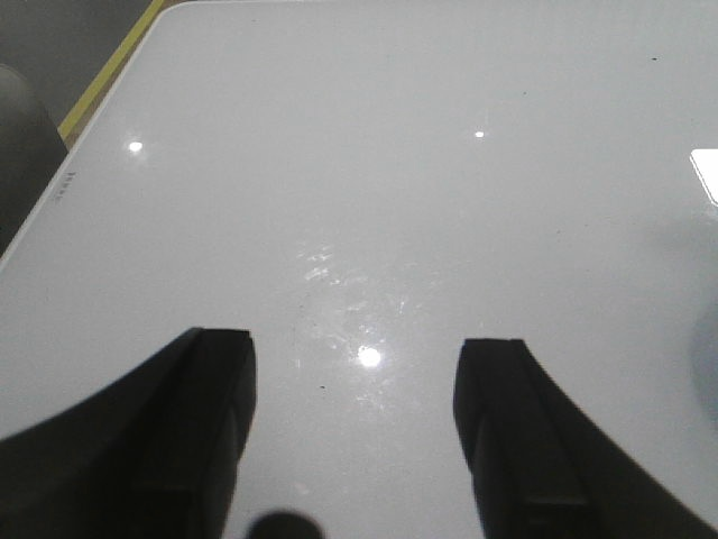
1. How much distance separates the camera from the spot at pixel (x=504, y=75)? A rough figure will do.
62 centimetres.
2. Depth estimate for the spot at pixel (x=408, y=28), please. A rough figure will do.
70 centimetres.
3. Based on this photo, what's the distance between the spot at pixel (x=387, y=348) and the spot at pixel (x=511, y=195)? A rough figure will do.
19 centimetres.
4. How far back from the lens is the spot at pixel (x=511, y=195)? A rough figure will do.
49 centimetres.
